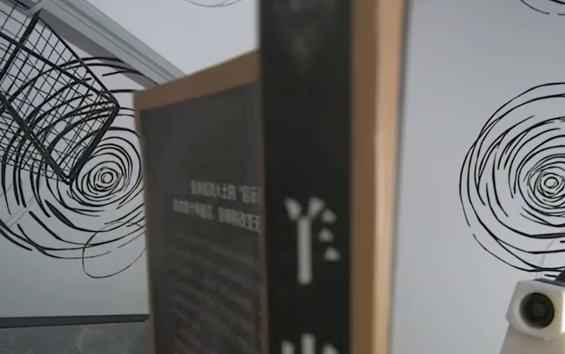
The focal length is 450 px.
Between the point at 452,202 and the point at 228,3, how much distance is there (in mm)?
477

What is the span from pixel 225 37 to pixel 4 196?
36.7cm

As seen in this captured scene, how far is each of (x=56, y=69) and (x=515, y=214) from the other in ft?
2.321

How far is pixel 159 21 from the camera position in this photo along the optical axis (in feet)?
2.124

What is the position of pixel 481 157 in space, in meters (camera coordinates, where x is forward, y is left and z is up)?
(0.802, -0.360, 0.029)

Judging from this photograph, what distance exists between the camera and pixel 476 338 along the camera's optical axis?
72.2 centimetres

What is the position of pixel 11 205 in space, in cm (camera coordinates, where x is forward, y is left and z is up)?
(64.4, 35.9, -4.3)

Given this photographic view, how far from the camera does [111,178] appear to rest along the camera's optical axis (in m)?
0.735

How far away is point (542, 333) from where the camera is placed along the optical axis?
0.262m

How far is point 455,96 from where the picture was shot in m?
0.852

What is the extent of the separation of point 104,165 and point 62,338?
10.43 inches

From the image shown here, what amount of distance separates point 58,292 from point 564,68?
36.39 inches

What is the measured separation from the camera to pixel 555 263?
0.701 meters

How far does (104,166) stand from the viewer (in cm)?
71.7

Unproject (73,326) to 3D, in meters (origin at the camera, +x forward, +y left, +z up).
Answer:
(0.762, 0.348, -0.238)

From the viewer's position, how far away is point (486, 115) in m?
0.817

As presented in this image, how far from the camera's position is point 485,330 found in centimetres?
72.0
